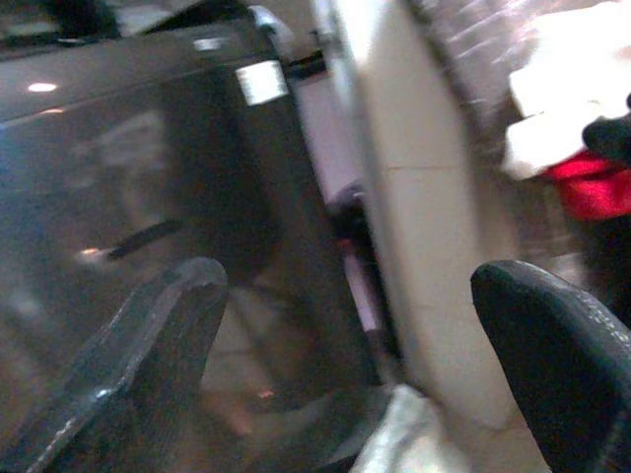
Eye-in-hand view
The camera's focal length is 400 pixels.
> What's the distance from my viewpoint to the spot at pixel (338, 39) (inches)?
23.4 in or so.
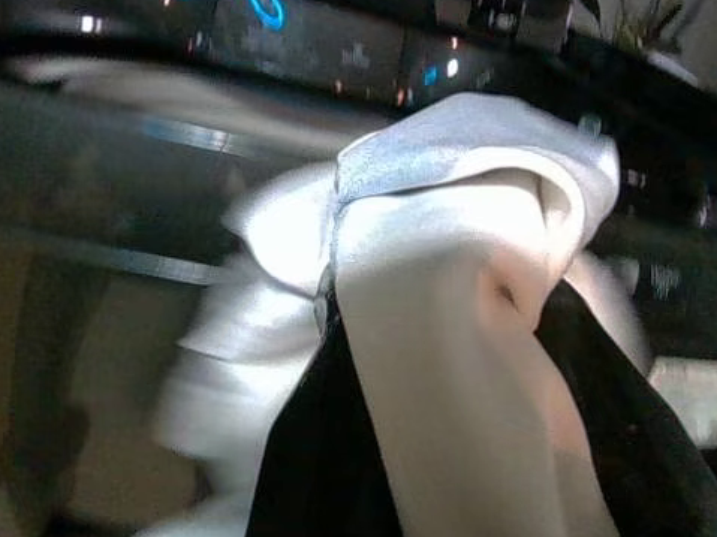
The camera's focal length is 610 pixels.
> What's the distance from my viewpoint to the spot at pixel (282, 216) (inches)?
4.3 in or so.
